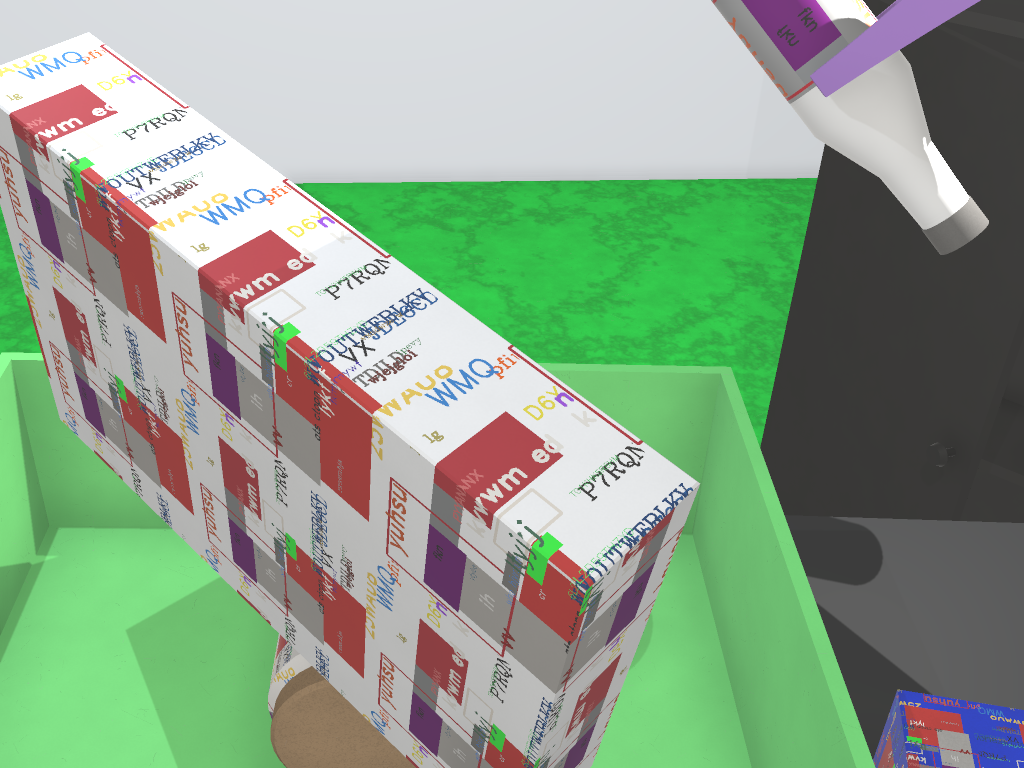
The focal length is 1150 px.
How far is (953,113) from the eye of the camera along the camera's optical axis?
4.090 ft

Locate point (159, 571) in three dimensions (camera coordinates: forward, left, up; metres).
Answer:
(0.653, 0.201, -0.107)

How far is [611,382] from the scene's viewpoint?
0.639 m

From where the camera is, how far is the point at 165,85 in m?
2.691

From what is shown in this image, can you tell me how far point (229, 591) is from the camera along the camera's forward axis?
643 mm

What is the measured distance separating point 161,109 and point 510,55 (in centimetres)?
244.5

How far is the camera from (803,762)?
0.482 metres

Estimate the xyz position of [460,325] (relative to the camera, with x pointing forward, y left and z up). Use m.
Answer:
(0.361, 0.016, 0.018)

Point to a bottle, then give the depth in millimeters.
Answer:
(860, 108), 589 millimeters

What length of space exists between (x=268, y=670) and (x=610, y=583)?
333mm

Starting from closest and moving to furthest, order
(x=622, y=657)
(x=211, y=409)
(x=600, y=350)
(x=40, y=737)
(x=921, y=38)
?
1. (x=622, y=657)
2. (x=211, y=409)
3. (x=40, y=737)
4. (x=921, y=38)
5. (x=600, y=350)

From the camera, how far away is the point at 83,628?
61.5 centimetres

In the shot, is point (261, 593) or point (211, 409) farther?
point (261, 593)

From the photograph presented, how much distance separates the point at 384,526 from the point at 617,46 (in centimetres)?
258.4

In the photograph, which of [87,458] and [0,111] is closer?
[0,111]

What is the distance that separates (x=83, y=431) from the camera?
21.43 inches

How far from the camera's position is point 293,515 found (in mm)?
416

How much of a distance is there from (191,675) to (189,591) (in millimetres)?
62
